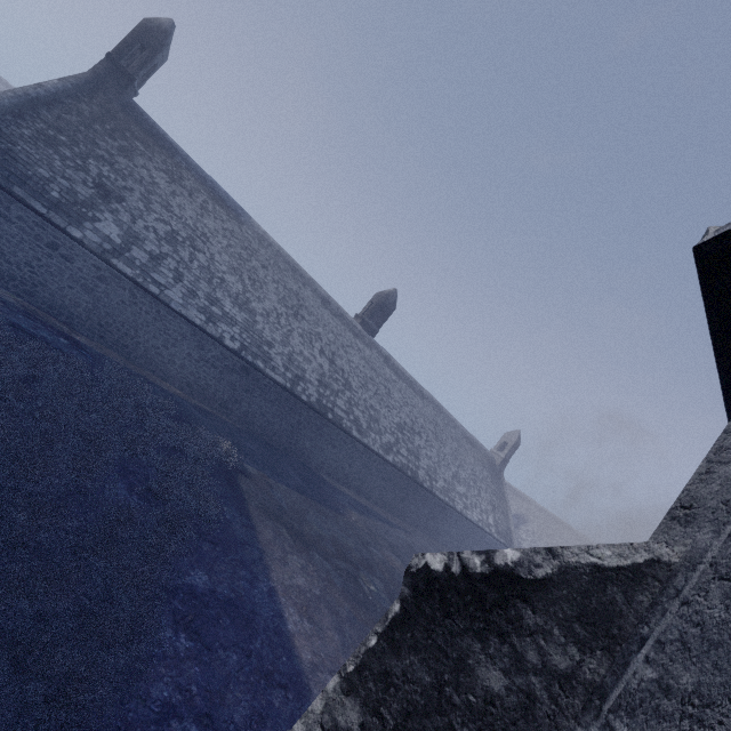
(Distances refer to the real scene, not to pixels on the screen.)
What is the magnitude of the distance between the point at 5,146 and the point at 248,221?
34.8 feet

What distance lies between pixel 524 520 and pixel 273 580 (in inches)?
1828

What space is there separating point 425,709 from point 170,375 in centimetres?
1663

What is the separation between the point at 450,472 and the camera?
1172 inches

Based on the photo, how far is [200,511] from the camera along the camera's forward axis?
870cm

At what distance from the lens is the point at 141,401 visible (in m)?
12.1

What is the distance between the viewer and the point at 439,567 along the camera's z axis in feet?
8.11

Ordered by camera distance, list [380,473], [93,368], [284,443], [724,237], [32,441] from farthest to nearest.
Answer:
[380,473] → [284,443] → [93,368] → [32,441] → [724,237]

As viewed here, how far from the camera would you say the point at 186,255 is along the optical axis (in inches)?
662

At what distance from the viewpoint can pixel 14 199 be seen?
40.4ft

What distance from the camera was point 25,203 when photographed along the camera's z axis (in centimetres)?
1232

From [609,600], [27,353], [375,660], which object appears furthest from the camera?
[27,353]

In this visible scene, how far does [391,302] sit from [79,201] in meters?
19.2

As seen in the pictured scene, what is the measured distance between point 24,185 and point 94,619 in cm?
1465

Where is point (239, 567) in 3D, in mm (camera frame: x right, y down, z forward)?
(-2895, 4624, 8383)

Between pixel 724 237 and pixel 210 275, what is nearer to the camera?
pixel 724 237

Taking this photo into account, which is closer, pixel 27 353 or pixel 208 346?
pixel 27 353

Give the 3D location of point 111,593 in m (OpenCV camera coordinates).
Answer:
(-3.74, 3.35, 5.38)

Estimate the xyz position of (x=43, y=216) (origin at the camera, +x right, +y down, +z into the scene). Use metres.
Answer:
(-11.09, -5.14, 12.61)

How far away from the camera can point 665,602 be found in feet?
6.19

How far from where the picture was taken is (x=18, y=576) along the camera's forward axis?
464 centimetres

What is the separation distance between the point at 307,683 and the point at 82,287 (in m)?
14.8

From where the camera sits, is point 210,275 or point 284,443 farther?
point 284,443
